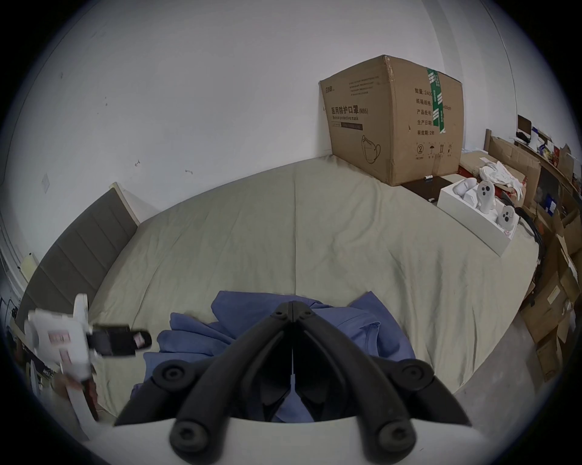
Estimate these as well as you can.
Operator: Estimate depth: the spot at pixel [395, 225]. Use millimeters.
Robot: 412 mm
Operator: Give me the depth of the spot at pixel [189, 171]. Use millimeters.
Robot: 925 mm
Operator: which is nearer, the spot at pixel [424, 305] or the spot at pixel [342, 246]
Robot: the spot at pixel [424, 305]
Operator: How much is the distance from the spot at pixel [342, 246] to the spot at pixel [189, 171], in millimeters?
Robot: 1016 mm
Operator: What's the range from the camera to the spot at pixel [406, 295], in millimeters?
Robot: 264 mm
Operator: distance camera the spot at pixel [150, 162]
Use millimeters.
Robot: 806 mm
